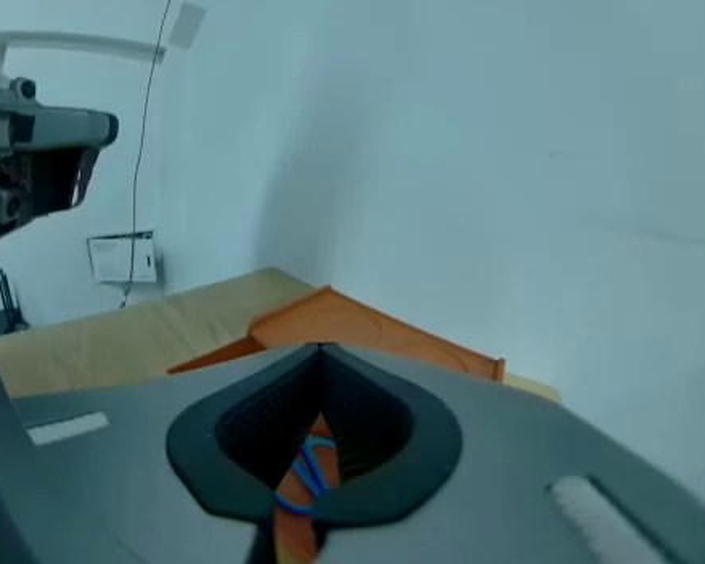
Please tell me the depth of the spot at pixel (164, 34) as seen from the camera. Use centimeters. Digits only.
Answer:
45.0
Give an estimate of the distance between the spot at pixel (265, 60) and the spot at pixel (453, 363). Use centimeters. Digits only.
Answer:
69.2
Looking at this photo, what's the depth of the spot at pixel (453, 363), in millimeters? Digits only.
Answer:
248
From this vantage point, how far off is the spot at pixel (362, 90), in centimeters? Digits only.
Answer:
32.1
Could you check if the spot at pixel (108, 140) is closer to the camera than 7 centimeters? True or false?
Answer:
False
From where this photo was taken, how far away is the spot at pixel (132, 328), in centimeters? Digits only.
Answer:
28.4
